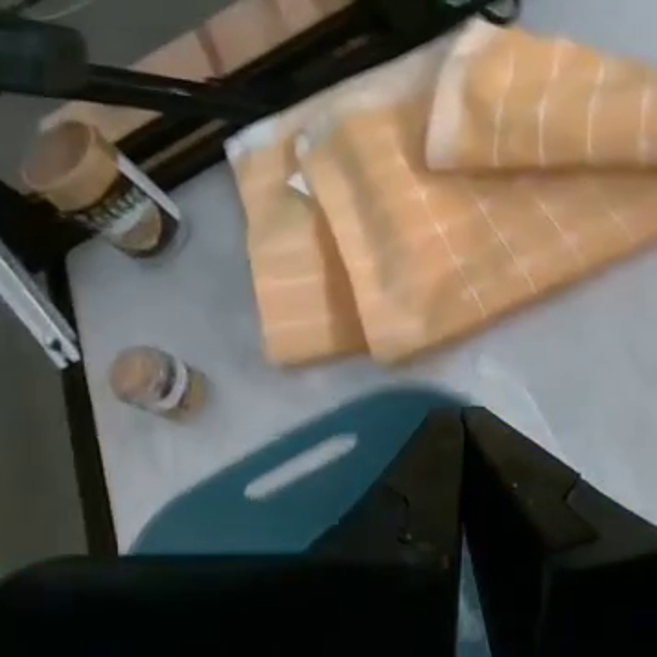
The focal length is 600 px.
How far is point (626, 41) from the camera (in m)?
0.444
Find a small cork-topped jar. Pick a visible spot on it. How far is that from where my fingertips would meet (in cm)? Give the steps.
Where the fingertips would meet: pixel (464, 428), depth: about 10.9 cm
Small cork-topped jar: pixel (159, 383), depth: about 38.2 cm
Forward = object depth - fingertip depth = 38.2 - 10.9 = 27.3 cm
Right of the fingertips: about -17.0 cm
Down from the fingertips: about 1.8 cm
Straight-line distance = sqrt(forward^2 + right^2 + down^2) = sqrt(27.3^2 + (-17.0)^2 + 1.8^2) = 32.2 cm
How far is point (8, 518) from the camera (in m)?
1.456
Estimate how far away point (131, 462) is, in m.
0.423
